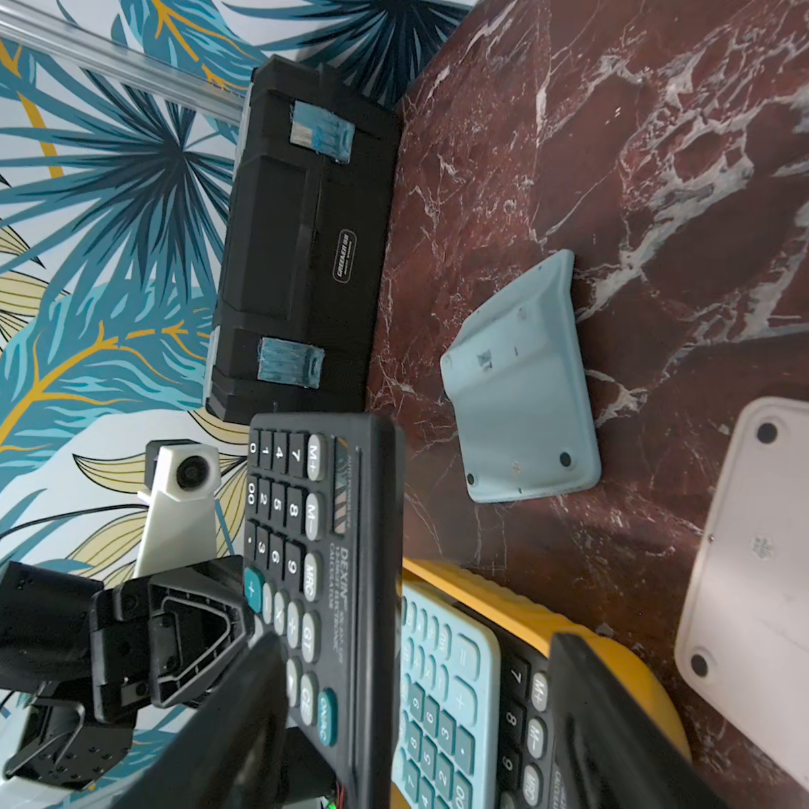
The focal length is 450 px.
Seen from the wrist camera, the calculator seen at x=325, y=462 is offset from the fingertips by 3 cm to the left.
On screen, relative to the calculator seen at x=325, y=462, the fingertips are lower.
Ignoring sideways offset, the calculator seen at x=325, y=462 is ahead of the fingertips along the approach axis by 8 cm.
